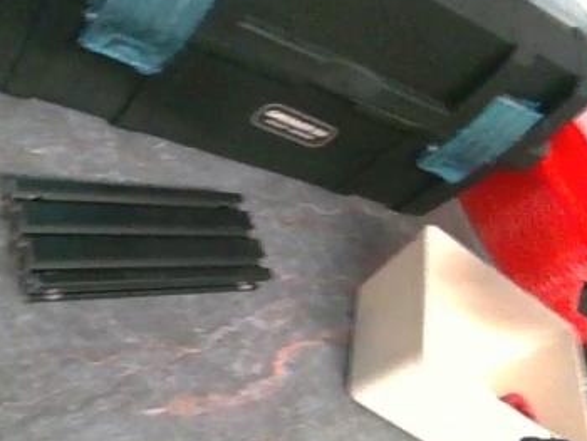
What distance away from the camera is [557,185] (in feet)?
1.874

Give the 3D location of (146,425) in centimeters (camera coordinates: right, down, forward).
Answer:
(-6.9, 10.0, 31.0)

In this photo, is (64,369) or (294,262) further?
(294,262)

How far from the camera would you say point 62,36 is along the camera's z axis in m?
0.335

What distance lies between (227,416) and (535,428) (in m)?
0.171

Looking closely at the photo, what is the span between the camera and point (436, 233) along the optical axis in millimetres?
435

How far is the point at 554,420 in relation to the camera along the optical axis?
446mm

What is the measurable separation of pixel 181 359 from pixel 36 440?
9.3 cm

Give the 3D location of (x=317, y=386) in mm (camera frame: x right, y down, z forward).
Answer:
(17, 102, 399)

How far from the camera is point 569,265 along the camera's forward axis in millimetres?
580

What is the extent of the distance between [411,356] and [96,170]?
0.208m

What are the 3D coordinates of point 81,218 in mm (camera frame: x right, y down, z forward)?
(-106, 0, 332)

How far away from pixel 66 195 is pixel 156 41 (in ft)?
0.296

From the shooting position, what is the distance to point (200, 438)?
1.070ft

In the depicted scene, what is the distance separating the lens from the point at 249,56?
35.9cm

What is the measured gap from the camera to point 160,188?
38.2 cm

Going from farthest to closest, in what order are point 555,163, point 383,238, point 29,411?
point 555,163
point 383,238
point 29,411

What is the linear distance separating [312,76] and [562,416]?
272 mm

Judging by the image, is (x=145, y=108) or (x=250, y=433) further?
(x=145, y=108)

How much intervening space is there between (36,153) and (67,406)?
14.6cm

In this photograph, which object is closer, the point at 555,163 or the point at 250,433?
the point at 250,433

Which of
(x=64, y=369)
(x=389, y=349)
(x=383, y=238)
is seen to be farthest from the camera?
(x=383, y=238)

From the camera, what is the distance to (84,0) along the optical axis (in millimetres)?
309
